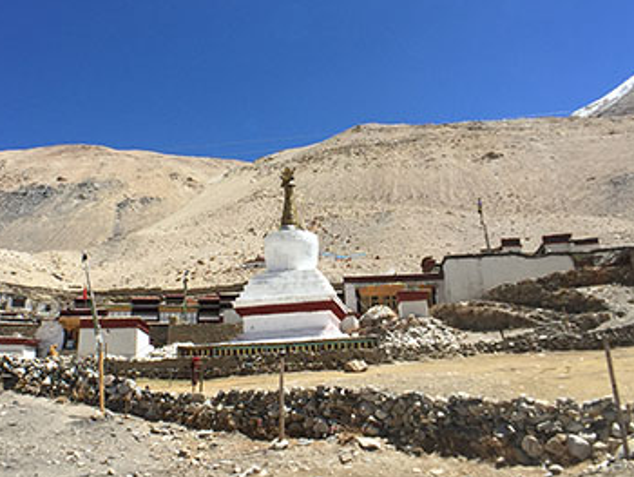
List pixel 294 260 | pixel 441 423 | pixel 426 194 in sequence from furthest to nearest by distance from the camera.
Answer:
pixel 426 194
pixel 294 260
pixel 441 423

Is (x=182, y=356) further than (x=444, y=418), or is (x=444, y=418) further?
(x=182, y=356)

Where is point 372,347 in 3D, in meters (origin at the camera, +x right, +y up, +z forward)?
(1.42, -2.90, 18.35)

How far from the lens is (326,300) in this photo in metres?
21.8

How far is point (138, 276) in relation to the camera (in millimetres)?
50229

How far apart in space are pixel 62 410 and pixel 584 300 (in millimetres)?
15329

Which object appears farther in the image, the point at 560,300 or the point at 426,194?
the point at 426,194

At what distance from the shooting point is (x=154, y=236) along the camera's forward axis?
63.9 metres

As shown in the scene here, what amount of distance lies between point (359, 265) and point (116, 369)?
2875cm

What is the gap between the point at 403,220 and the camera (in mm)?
54262

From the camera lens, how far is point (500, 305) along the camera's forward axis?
21213 millimetres

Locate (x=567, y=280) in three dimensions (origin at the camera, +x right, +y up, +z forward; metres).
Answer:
(7.93, -1.27, 22.53)

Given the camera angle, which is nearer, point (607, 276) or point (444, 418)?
point (444, 418)

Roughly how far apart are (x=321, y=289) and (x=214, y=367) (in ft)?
18.5

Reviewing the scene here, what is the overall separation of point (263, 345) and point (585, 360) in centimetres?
826

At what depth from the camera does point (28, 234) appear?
72585 mm

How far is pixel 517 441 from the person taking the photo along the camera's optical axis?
9.39 m

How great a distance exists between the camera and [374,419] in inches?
418

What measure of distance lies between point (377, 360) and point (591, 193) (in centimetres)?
4877

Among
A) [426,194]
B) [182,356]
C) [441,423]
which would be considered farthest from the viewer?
[426,194]

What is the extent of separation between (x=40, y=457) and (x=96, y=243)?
61455mm

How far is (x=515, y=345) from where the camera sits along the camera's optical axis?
17821 mm

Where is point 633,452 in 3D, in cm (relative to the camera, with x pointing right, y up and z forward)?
(351, -238, 817)
